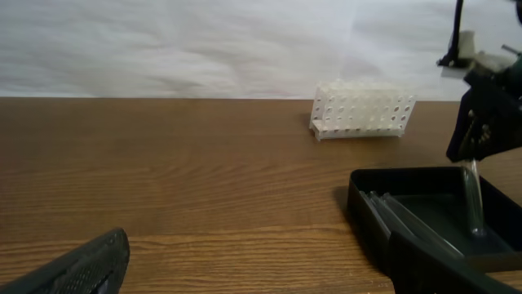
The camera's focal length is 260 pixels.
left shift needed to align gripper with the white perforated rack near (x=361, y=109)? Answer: No
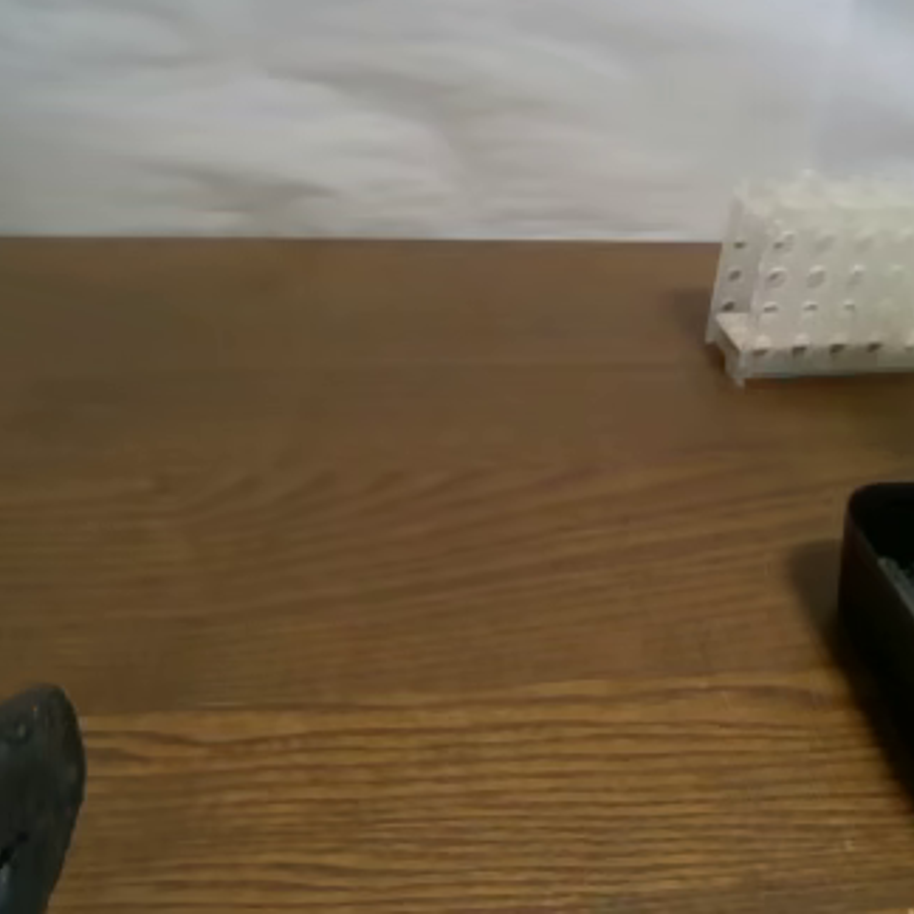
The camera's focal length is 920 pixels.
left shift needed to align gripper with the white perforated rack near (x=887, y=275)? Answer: No
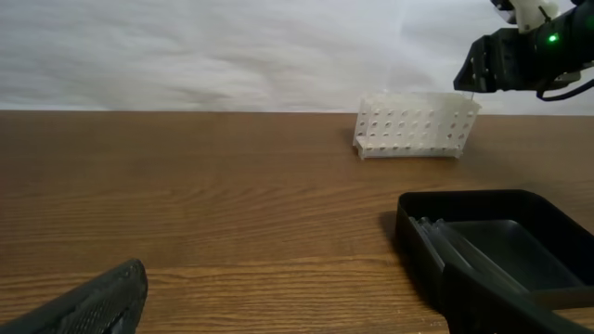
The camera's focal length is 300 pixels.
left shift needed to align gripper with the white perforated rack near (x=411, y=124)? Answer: No
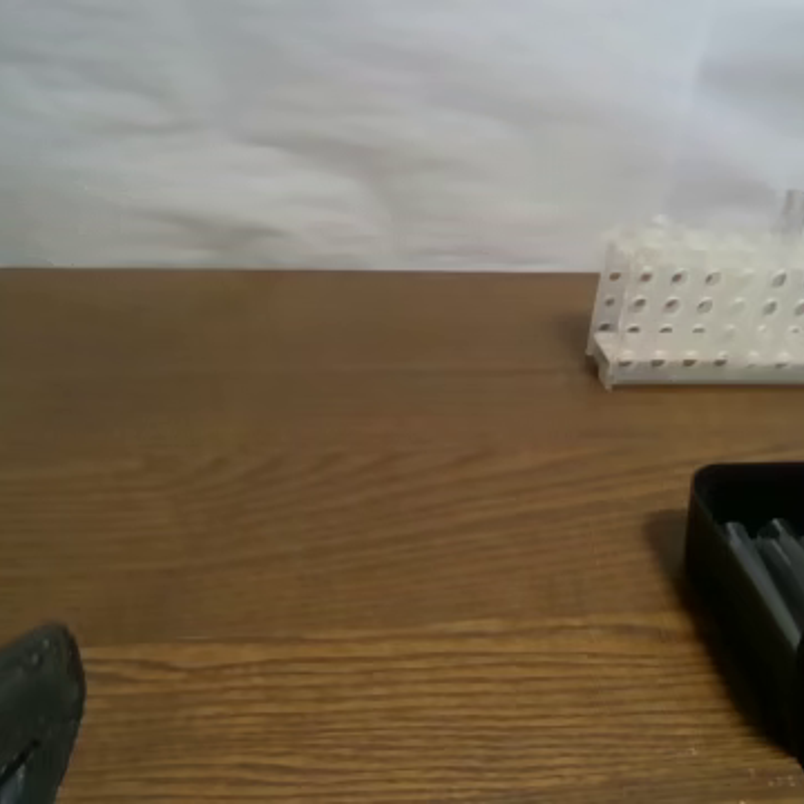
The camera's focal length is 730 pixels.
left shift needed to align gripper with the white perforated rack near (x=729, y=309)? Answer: No
